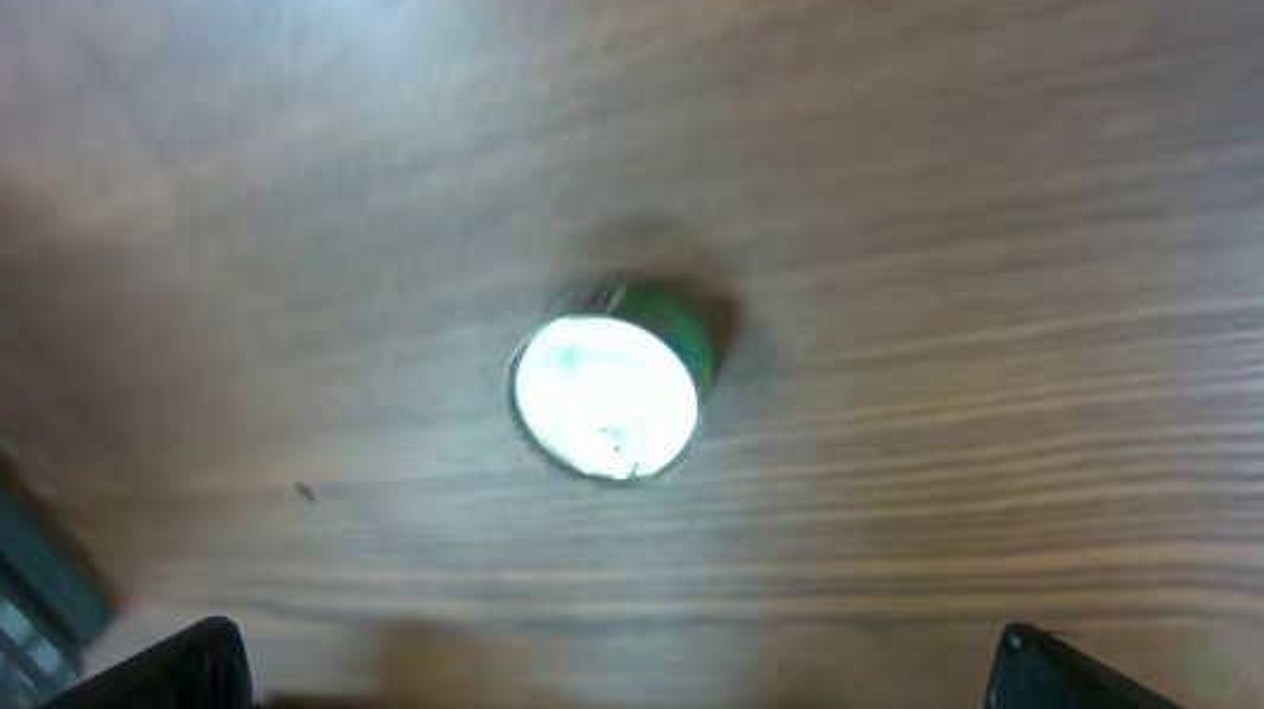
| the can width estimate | 0.077 m |
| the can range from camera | 0.269 m |
